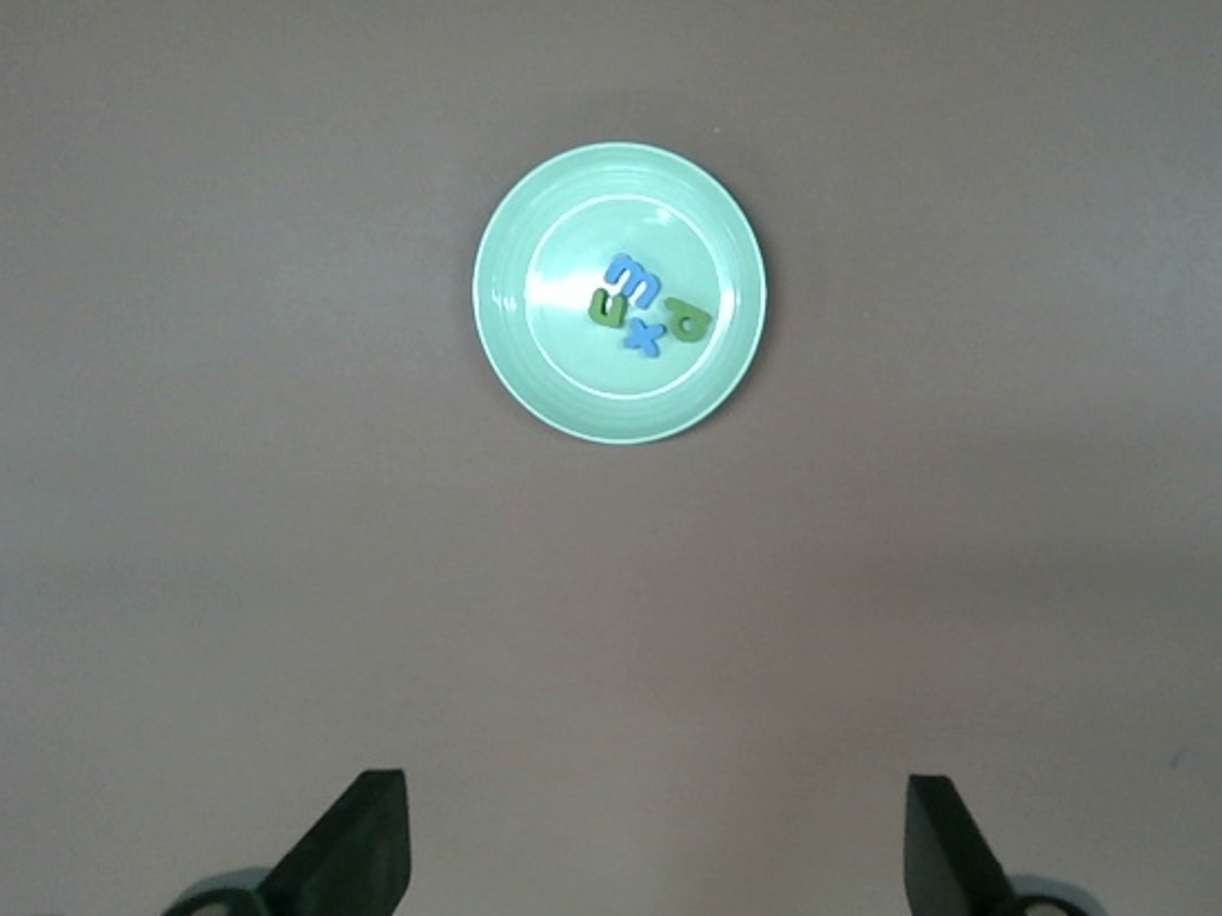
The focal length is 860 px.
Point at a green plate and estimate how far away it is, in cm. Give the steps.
Location: (622, 280)
Edges: (619, 145), (619, 442)
Span in the image = 442 - 145 = 297 px
Actual span ≈ 19.8 cm
Depth = focal length * actual span / span in the image = 860 * 19.8 / 297 = 57.3 cm
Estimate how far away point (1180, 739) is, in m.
0.640
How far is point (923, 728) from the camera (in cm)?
64.9
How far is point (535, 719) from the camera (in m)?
0.664
